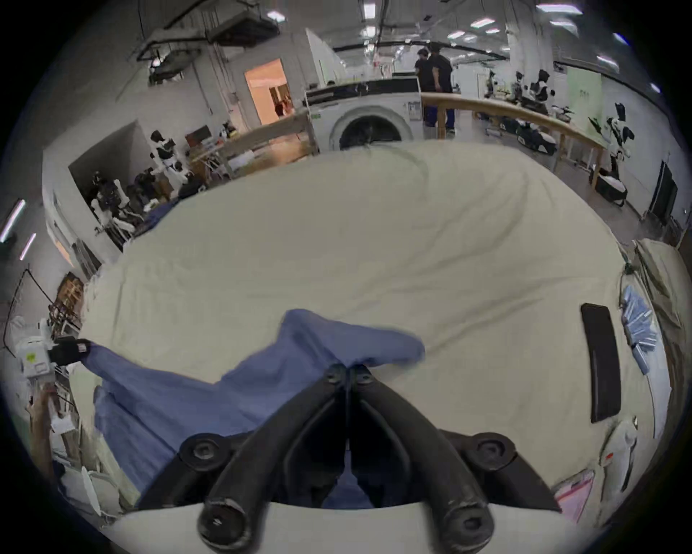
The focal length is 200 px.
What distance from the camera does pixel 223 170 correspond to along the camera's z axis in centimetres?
302.0

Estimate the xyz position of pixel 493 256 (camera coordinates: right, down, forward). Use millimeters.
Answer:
(205, -28, 237)

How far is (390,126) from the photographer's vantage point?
88.2 cm

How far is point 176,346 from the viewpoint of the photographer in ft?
0.801

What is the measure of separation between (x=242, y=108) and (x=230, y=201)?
6.207 metres

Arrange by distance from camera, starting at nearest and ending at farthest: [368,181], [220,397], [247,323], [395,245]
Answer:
[220,397] < [247,323] < [395,245] < [368,181]

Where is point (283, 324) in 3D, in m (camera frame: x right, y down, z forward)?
(-0.069, 0.052, 0.216)

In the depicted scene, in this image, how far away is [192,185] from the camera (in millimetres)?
2612

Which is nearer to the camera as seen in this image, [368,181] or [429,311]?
[429,311]

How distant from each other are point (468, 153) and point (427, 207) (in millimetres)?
383

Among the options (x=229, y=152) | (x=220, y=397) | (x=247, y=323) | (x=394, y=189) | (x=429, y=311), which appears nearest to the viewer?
(x=220, y=397)

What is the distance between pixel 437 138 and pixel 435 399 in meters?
1.255

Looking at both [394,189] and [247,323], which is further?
[394,189]

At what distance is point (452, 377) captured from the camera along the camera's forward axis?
0.535 feet

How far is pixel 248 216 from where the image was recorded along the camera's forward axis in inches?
17.76

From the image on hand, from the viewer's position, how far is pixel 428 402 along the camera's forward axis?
0.155 m

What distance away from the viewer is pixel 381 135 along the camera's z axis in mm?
939

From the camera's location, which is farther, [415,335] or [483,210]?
[483,210]

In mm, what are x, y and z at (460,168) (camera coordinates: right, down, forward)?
(286, -271, 415)

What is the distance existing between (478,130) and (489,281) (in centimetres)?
470.5

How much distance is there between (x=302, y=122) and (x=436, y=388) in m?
1.388

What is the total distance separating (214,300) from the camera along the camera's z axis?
28.9cm

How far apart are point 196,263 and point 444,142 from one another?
0.843m
